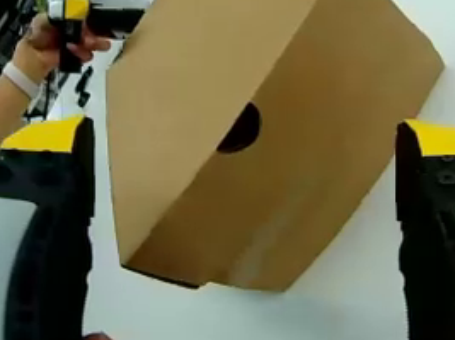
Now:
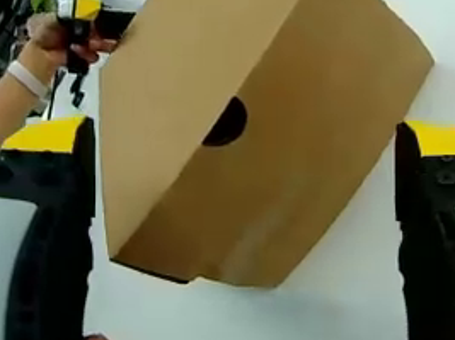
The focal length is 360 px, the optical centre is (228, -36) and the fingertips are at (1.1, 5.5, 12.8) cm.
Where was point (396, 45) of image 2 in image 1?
[407, 49]
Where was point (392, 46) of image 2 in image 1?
[404, 51]
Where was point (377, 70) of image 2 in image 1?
[388, 75]
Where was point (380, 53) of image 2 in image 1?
[392, 58]
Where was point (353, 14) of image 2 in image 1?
[367, 19]
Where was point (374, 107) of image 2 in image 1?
[384, 112]
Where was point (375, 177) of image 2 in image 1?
[383, 181]
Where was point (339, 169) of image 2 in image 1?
[349, 172]
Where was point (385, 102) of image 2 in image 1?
[396, 107]
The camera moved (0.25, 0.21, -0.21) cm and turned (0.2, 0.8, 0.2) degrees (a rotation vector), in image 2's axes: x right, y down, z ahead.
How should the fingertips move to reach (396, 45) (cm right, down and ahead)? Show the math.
Match in image 1: (407, 49)
Lens distortion: too large to triangulate
Estimated depth ≈ 16.8 cm
Right of the camera ≈ 8.7 cm
Down from the camera ≈ 4.1 cm
From the fingertips = (right, down, depth) - fingertips = (8.7, 4.1, 16.8) - (1.1, 5.5, 12.8) = (7.6, -1.4, 4.0) cm
If I closed now, would that point be between the fingertips? no
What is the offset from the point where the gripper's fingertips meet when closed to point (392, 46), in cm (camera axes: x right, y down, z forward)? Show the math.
Match in image 1: (404, 51)
Lens distortion: too large to triangulate
Estimated depth ≈ 16.7 cm
Right of the camera ≈ 8.4 cm
Down from the camera ≈ 4.2 cm
From the fingertips = (right, down, depth) - fingertips = (8.4, 4.2, 16.7) - (1.1, 5.5, 12.8) = (7.3, -1.3, 3.9) cm
If I closed now, would that point be between the fingertips? no
